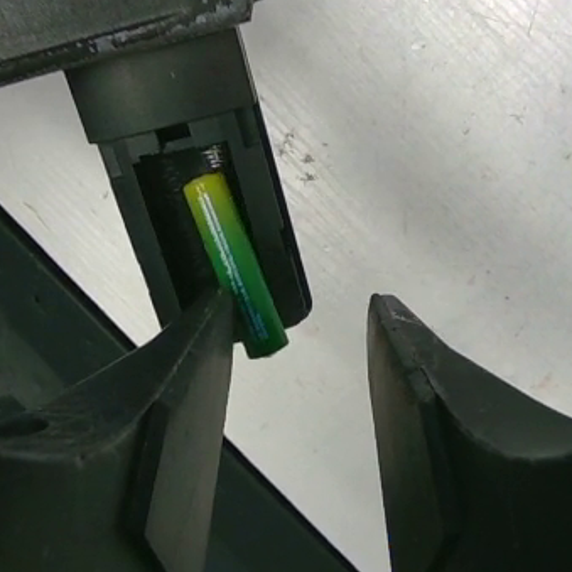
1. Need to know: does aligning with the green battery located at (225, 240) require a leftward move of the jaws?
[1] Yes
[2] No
[1] Yes
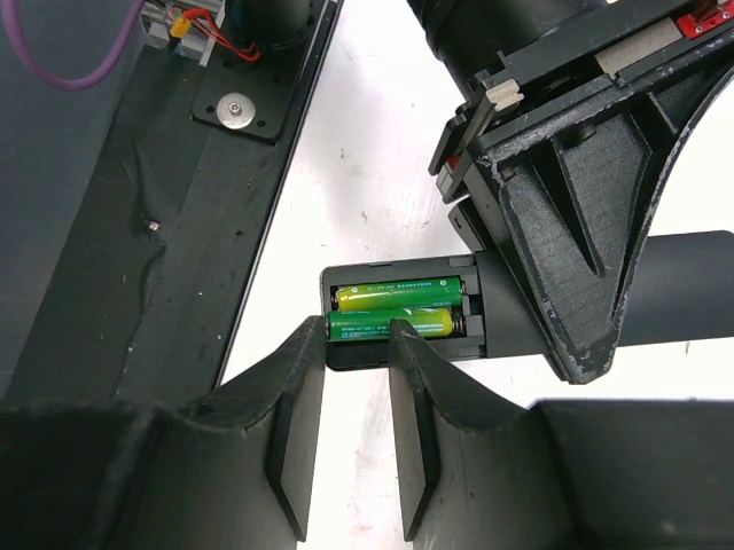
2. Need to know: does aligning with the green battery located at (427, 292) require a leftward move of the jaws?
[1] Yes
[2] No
[2] No
